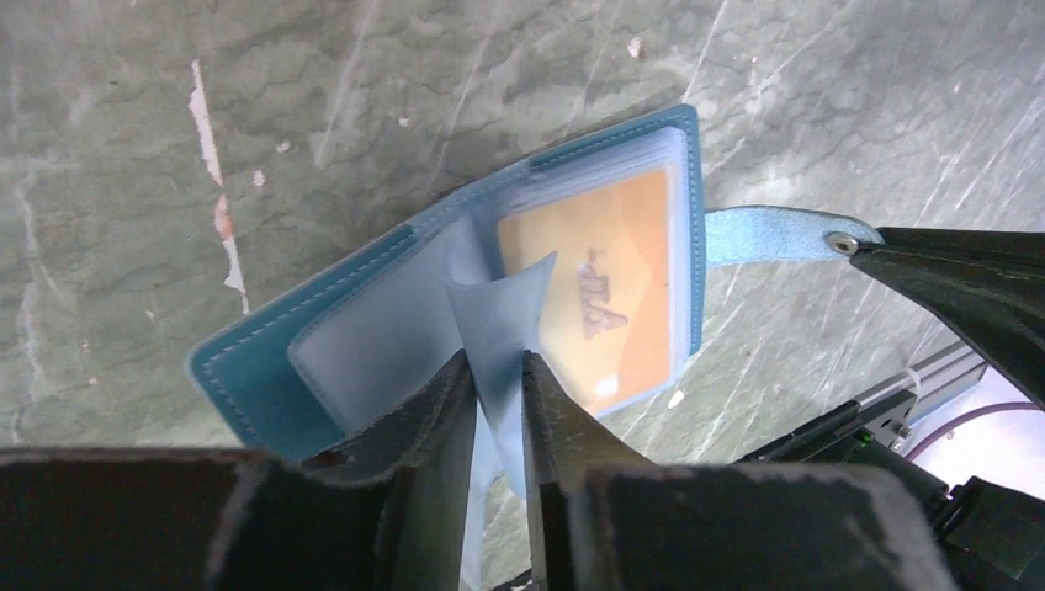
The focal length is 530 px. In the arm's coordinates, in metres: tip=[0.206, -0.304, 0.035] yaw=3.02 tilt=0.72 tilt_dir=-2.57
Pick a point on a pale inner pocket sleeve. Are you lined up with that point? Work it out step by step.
Pale inner pocket sleeve: pixel (505, 308)
Going straight down, the gripper lands at: (499, 361)
Gap right in the image ≈ 0.001 m
Gap up in the image ≈ 0.017 m
Image right, in the arm's axes = (cos(yaw), sin(yaw)) = (cos(3.02), sin(3.02)) = (-0.993, 0.121)
Image up, in the arm's axes = (-sin(yaw), cos(yaw)) = (-0.121, -0.993)
Move = gap right · image right + gap up · image up = 0.001 · (-0.993, 0.121) + 0.017 · (-0.121, -0.993) = (-0.003, -0.017) m
Goal = tip + move = (0.206, -0.304) + (-0.003, -0.017) = (0.203, -0.321) m
Distance to move = √((-0.003)² + (-0.017)²) = 0.017 m
Lined up (within 0.02 m)? 0.017 < 0.02, so yes
